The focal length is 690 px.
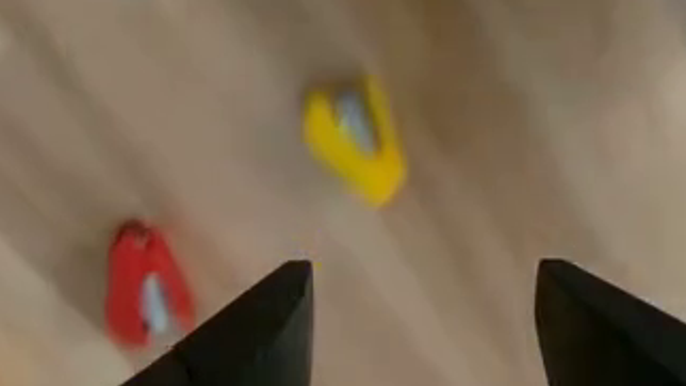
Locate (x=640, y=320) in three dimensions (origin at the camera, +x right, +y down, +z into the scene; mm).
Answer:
(36, 15, 81)

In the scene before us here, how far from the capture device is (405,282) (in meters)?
0.258

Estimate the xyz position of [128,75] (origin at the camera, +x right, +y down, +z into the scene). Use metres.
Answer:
(-0.067, -0.037, 0.216)

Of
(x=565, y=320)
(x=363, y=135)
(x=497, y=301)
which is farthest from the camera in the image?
(x=497, y=301)

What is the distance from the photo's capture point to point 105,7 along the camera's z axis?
0.207 metres

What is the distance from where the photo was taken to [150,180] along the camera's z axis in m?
0.231

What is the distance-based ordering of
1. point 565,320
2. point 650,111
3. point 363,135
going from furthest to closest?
point 650,111 → point 363,135 → point 565,320

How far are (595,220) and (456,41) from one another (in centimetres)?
9.0

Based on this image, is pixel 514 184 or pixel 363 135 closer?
pixel 363 135

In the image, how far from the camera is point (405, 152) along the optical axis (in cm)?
23.7

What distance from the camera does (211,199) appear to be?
23.6cm

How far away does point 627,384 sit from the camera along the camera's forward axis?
0.247 ft

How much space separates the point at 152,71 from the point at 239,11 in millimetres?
33

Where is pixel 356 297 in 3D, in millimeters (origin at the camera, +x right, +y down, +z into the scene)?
(5, 39, 258)

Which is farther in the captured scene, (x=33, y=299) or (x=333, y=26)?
(x=33, y=299)

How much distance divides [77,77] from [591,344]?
0.593 feet

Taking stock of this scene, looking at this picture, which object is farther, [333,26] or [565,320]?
[333,26]

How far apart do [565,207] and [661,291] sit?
0.060 m

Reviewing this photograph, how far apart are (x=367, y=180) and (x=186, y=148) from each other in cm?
6.1

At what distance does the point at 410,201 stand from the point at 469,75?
4.9 cm

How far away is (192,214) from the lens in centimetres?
23.7

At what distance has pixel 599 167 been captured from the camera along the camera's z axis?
0.812ft

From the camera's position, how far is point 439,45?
0.223 meters
